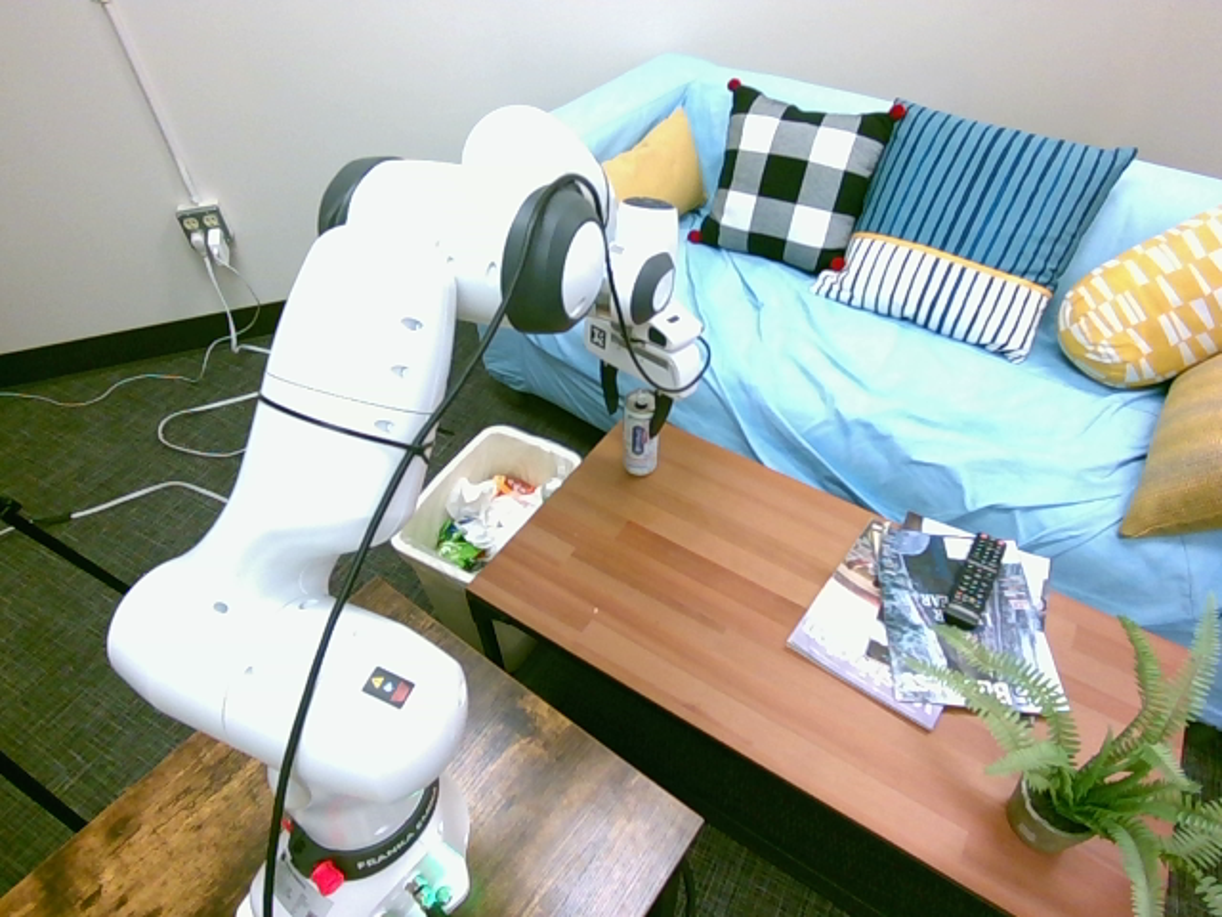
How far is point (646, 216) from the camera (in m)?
0.928
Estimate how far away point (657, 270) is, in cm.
90.2
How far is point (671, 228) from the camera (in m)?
0.949
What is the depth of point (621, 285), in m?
0.894
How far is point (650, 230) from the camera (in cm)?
92.4
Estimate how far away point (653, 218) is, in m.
0.929
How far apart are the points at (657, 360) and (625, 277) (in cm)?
18.5
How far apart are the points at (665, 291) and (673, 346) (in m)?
0.091
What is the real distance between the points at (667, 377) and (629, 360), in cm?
7.3
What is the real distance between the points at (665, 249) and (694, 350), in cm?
15.0
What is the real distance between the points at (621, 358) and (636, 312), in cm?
20.1
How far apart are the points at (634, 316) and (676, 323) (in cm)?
12.2
